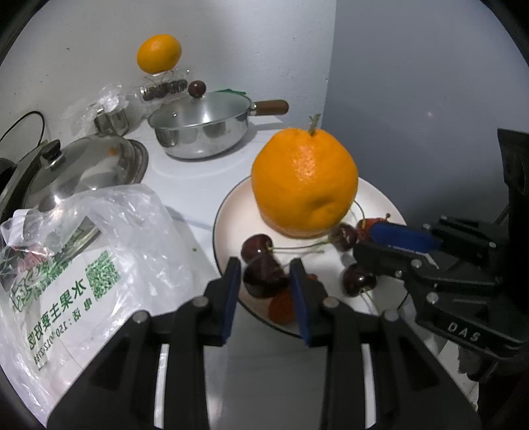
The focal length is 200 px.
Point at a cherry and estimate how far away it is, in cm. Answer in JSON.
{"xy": [357, 279], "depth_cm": 13.7}
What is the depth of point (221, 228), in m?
0.17
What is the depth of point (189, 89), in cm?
24.8
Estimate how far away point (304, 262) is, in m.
0.17
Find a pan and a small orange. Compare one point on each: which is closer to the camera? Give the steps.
Pan: pixel (202, 124), depth ~ 23.8 cm
Small orange: pixel (304, 173), depth ~ 13.6 cm
Compare the depths: 13.6 < 23.8
Answer: small orange
